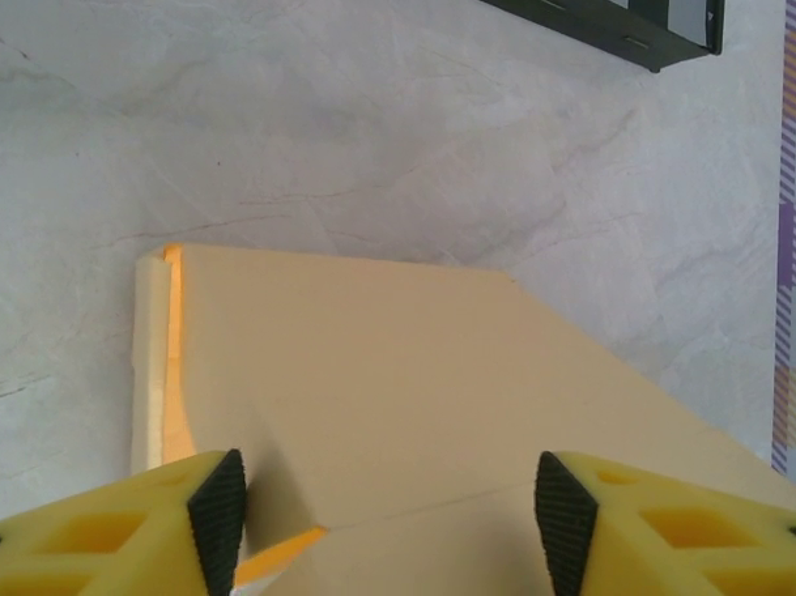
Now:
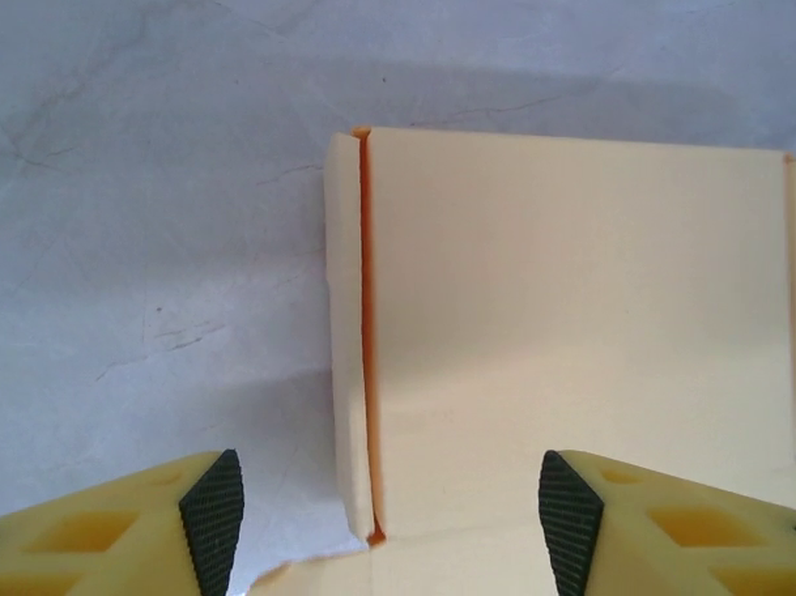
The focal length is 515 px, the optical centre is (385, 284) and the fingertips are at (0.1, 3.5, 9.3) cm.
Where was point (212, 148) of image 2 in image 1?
[48, 212]
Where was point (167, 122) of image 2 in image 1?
[1, 185]
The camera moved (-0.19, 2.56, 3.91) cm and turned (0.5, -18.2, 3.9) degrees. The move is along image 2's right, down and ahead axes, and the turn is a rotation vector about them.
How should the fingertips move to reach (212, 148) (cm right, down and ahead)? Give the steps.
In image 1: (48, 212)
Lens distortion: small
Without the rotation = (48, 212) rotated by (-0.5, 18.2, -3.9) degrees = (244, 241)
Parallax in y = 241 - 148 = 93 px
Pixels from centre = 241 - 284 = -43 px
Depth = (focal length * move down - pixels from centre * move ahead) / parallax = (515 * 2.56 - (-43) * 3.91) / 93 = (1318.4 - (-168.13)) / 93 = 1486.53 / 93 = 16.0 cm
Right of the camera = (x - centre x) * depth / focal length = (212 - 385) * 16.0 / 515 = -5.4 cm
Down from the camera = (y - centre y) * depth / focal length = (148 - 284) * 16.0 / 515 = -4.2 cm
Offset = (right, down, depth) - fingertips = (-5.4, -4.2, 16.0) - (0.1, 3.5, 9.3) = (-5.5, -7.7, 6.7) cm
Between the fingers? no
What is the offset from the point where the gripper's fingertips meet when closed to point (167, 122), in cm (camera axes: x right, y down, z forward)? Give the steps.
In image 1: (1, 185)
Lens distortion: small
Without the rotation = (1, 185) rotated by (-0.5, 18.2, -3.9) degrees = (208, 222)
Parallax in y = 222 - 122 = 100 px
Pixels from centre = 222 - 284 = -62 px
Depth = (focal length * move down - pixels from centre * move ahead) / parallax = (515 * 2.56 - (-62) * 3.91) / 100 = (1318.4 - (-242.42)) / 100 = 1560.82 / 100 = 15.6 cm
Right of the camera = (x - centre x) * depth / focal length = (167 - 385) * 15.6 / 515 = -6.6 cm
Down from the camera = (y - centre y) * depth / focal length = (122 - 284) * 15.6 / 515 = -4.9 cm
Offset = (right, down, depth) - fingertips = (-6.6, -4.9, 15.6) - (0.1, 3.5, 9.3) = (-6.7, -8.4, 6.3) cm
Between the fingers? no
